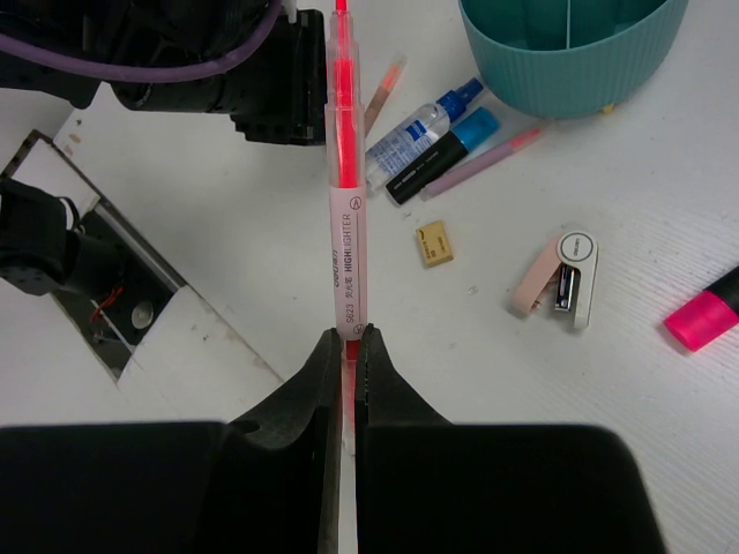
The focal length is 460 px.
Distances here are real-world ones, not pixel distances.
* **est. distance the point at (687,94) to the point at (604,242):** 13 centimetres
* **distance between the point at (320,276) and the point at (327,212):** 6 centimetres
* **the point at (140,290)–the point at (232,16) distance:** 34 centimetres
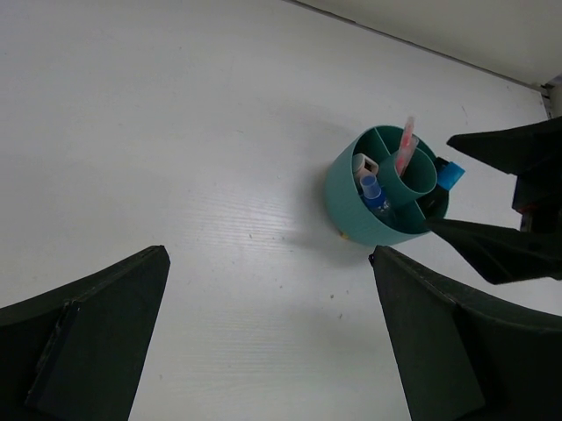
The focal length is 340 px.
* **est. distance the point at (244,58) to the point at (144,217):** 28 centimetres
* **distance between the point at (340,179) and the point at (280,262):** 13 centimetres
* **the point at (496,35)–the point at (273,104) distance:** 50 centimetres
